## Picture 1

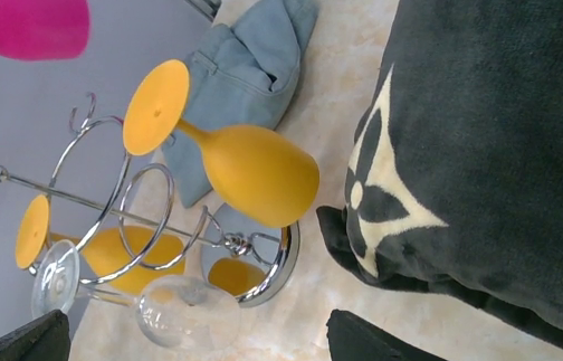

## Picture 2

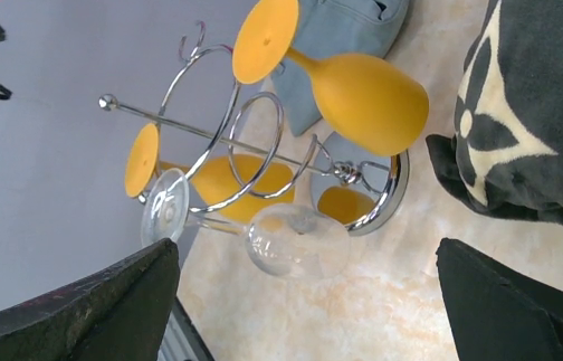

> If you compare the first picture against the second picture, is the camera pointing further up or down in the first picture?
up
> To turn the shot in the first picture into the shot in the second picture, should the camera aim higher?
no
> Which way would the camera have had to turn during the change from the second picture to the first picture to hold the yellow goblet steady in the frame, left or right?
left
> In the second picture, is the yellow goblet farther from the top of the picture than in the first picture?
no
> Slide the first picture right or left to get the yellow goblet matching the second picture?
right
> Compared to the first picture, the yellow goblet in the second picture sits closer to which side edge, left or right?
right
